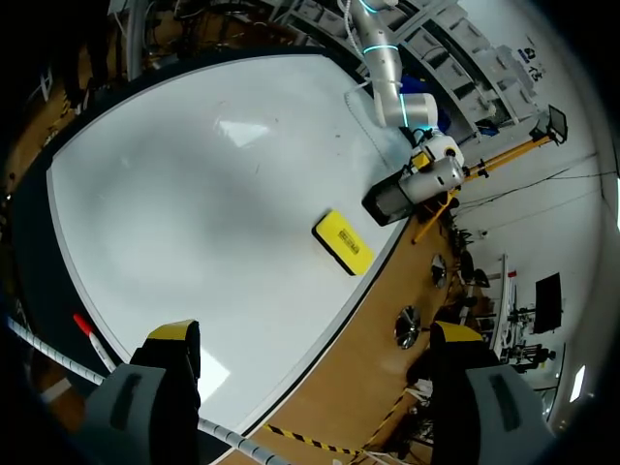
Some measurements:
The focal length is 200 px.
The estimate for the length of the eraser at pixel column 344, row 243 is 115 millimeters.
